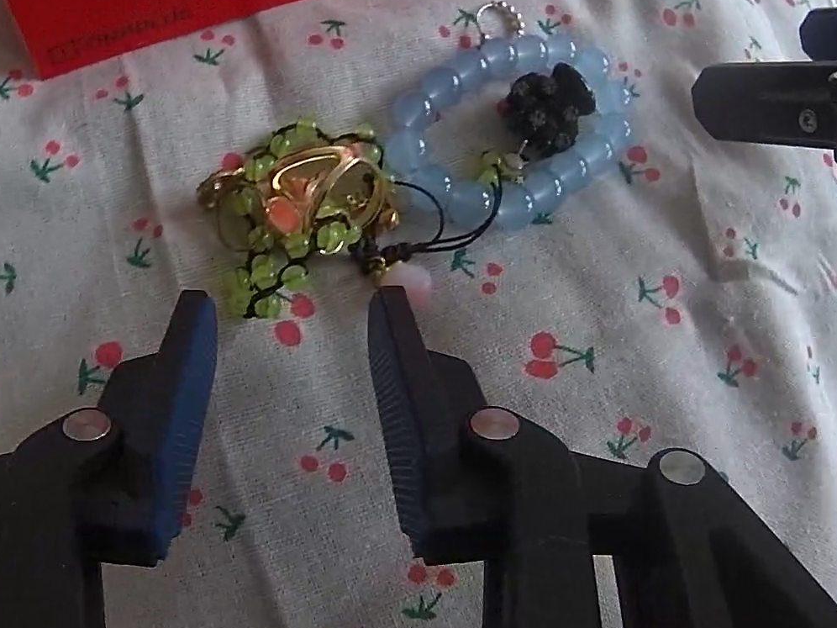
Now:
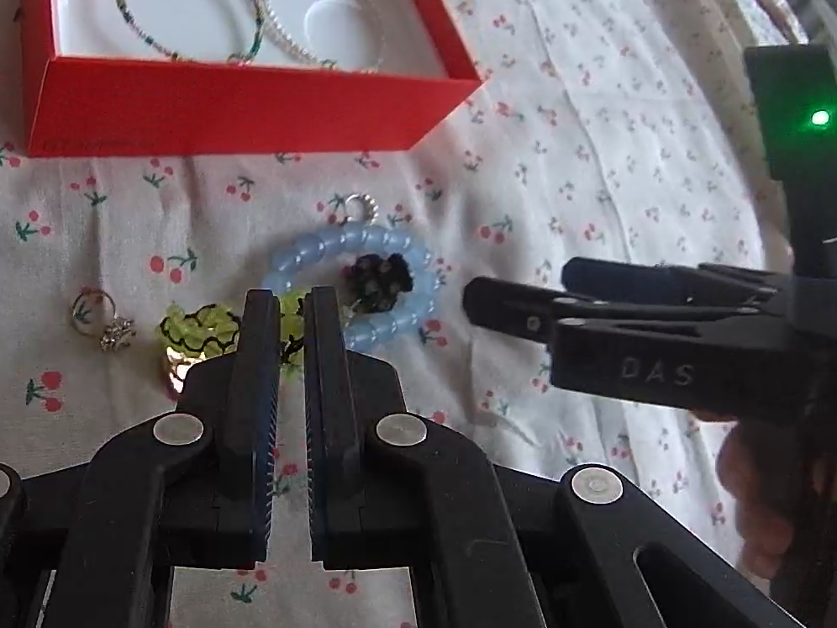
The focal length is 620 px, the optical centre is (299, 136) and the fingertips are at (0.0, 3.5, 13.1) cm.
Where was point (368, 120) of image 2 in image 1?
out of view
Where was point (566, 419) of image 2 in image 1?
[829, 246]
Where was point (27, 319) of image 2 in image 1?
[69, 282]
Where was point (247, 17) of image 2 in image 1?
out of view
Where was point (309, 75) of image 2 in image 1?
out of view
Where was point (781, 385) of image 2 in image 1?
out of view
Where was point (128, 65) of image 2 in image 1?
out of view
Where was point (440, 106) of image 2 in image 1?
out of view
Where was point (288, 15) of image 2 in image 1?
out of view
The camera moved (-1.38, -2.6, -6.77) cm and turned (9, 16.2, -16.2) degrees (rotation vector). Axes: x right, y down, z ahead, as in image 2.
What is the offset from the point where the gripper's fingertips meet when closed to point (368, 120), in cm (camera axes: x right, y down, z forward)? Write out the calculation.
Match in image 1: out of view, so can't triangulate
Depth by eye ≈ 25.9 cm
Right of the camera = (x − centre x) × depth ÷ focal length = (368 − 299) × 25.9 ÷ 620 = 2.9 cm
Down from the camera = (y − centre y) × depth ÷ focal length = (120 − 136) × 25.9 ÷ 620 = -0.7 cm
Offset = (right, down, depth) − fingertips = (2.9, -0.7, 25.9) − (0.0, 3.5, 13.1) = (2.9, -4.2, 12.8) cm
Is that point where the fingertips would close? no
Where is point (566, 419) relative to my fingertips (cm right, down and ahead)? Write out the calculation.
Match in image 1: (829, 246)
Lens distortion: too large to triangulate
Depth by eye ≈ 23.8 cm
Right of the camera ≈ 12.0 cm
Down from the camera ≈ 12.7 cm
Offset = (right, down, depth) − fingertips = (12.0, 12.7, 23.8) − (0.0, 3.5, 13.1) = (12.0, 9.2, 10.7) cm
Is that point where the fingertips would close? no
